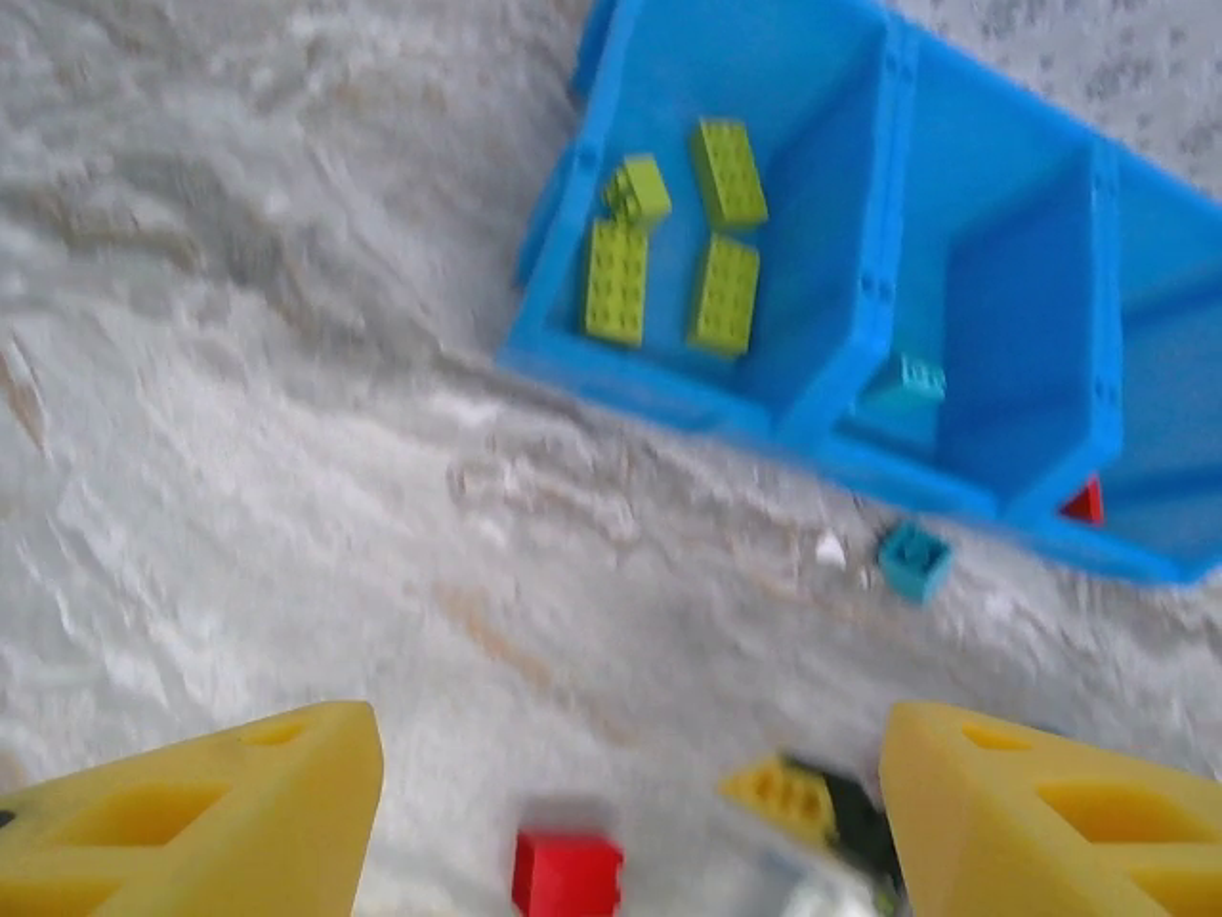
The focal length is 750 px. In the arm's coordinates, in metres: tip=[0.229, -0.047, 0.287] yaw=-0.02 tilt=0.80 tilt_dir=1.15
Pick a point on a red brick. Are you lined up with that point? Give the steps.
Red brick: pixel (566, 875)
Where the gripper would land if it went straight down: (405, 690)
Error right in the image ≈ 0.069 m
Error up in the image ≈ -0.076 m
Image right, in the arm's axes = (cos(yaw), sin(yaw)) = (cos(-0.02), sin(-0.02)) = (1.000, -0.020)
Image up, in the arm's axes = (-sin(yaw), cos(yaw)) = (0.020, 1.000)
Move = error right * image right + error up * image up = 0.069 * (1.000, -0.020) + (-0.076) * (0.020, 1.000) = (0.067, -0.077) m
Goal = tip + move = (0.229, -0.047) + (0.067, -0.077) = (0.296, -0.124) m
Length of the move = sqrt(0.067^2 + (-0.077)^2) = 0.102 m
Lined up (within 0.02 m)? 0.102 >= 0.02, so no
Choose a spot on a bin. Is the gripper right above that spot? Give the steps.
Bin: pixel (842, 363)
Where the gripper would land if it went straight down: (405, 690)
Error right in the image ≈ 0.174 m
Error up in the image ≈ 0.146 m
Image right, in the arm's axes = (cos(yaw), sin(yaw)) = (cos(-0.02), sin(-0.02)) = (1.000, -0.020)
Image up, in the arm's axes = (-sin(yaw), cos(yaw)) = (0.020, 1.000)
Move = error right * image right + error up * image up = 0.174 * (1.000, -0.020) + 0.146 * (0.020, 1.000) = (0.177, 0.143) m
Goal = tip + move = (0.229, -0.047) + (0.177, 0.143) = (0.406, 0.096) m
Length of the move = sqrt(0.177^2 + 0.143^2) = 0.228 m
Lined up (within 0.02 m)? 0.228 >= 0.02, so no
